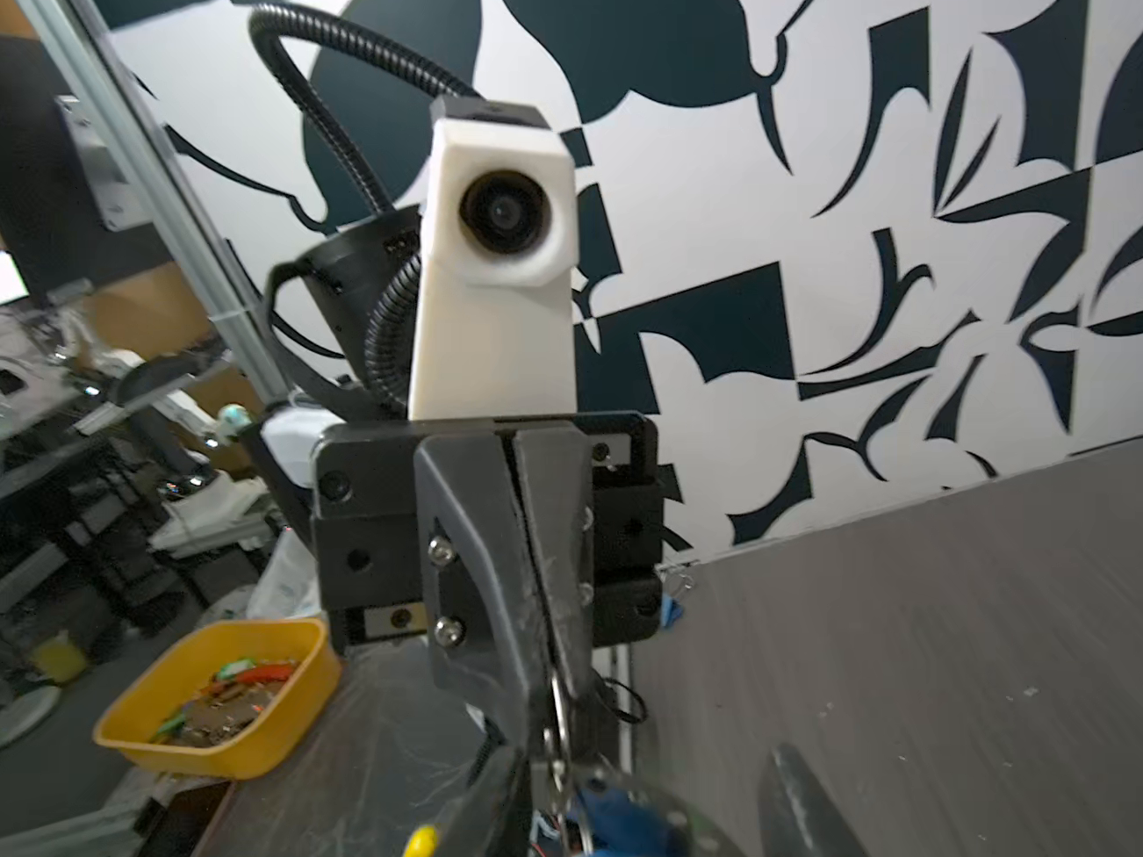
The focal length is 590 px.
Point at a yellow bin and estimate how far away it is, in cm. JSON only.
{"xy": [262, 639], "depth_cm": 74.0}
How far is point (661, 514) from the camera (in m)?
0.202
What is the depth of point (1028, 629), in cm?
52.6
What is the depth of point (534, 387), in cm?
17.1
